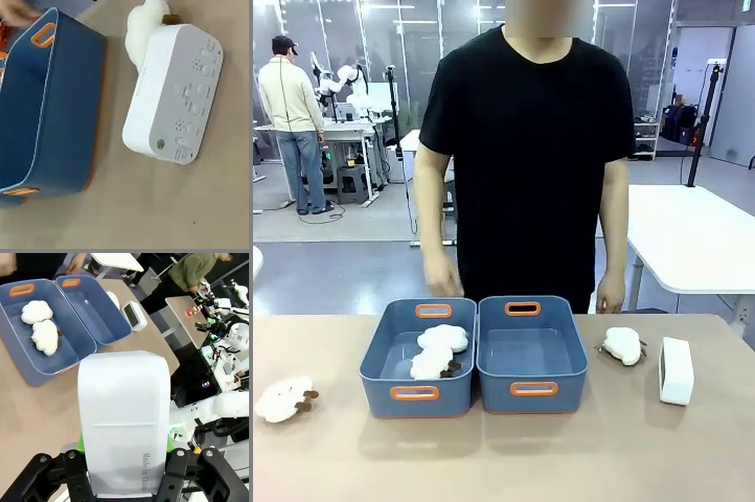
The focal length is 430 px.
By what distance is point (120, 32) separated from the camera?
0.65 metres

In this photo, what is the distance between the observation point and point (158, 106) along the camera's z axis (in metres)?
0.41

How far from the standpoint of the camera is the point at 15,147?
28.77 inches

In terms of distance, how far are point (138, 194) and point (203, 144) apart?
108 mm

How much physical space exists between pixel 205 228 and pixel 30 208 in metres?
0.40

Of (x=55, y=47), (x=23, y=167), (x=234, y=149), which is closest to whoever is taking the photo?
(x=234, y=149)

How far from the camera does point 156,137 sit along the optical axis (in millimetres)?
412

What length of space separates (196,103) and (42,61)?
419mm

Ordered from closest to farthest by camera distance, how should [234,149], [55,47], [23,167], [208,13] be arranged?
1. [234,149]
2. [208,13]
3. [55,47]
4. [23,167]

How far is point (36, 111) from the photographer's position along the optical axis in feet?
2.53

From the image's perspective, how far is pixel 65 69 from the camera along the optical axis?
23.36 inches

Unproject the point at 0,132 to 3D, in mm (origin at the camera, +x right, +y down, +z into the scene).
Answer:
(-212, 14, 719)

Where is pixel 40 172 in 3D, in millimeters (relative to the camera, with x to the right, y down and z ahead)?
(-108, 61, 545)

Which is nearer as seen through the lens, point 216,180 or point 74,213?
point 216,180

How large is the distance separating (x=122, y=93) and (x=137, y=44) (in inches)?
3.46

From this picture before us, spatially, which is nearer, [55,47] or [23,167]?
[55,47]

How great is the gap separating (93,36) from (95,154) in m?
0.18

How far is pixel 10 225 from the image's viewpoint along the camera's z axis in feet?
2.53

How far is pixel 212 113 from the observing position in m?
0.45

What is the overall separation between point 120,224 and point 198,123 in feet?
0.54

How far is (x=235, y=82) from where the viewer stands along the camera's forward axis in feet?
1.43

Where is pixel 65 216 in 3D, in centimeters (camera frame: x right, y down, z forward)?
(-8.4, 13.5, 62.0)

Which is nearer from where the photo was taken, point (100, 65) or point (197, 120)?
point (197, 120)
